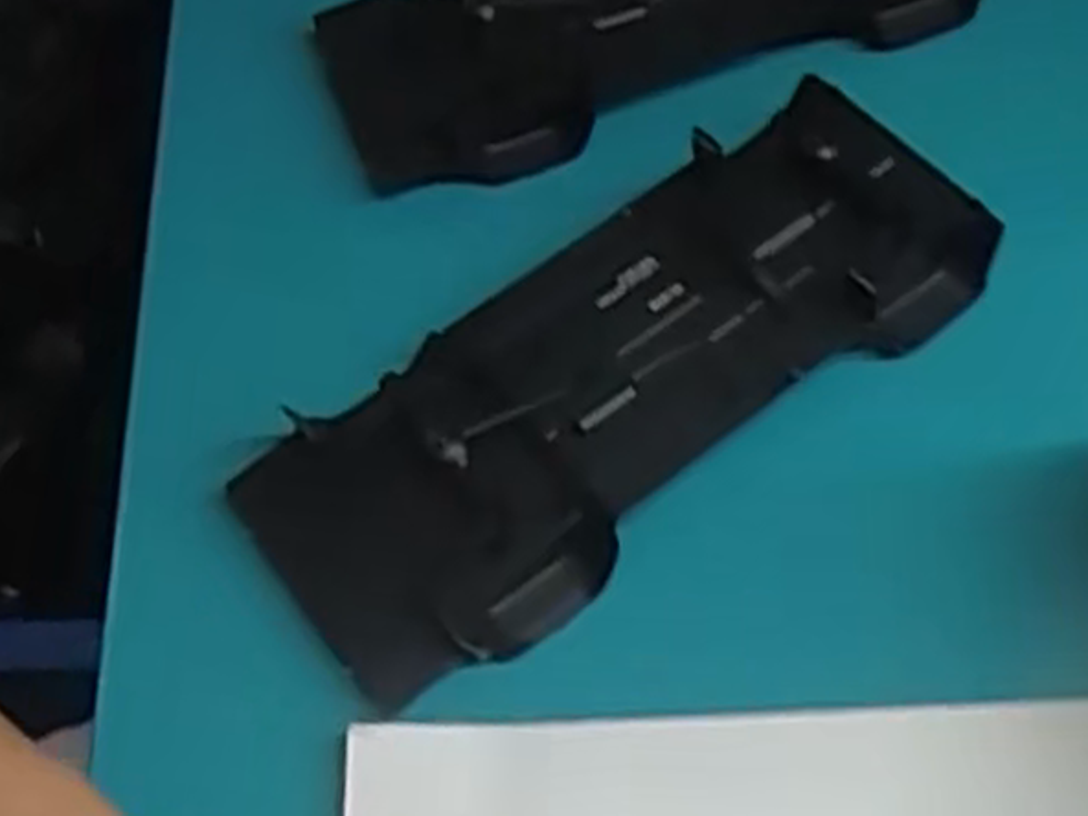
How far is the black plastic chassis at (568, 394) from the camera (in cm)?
36.5
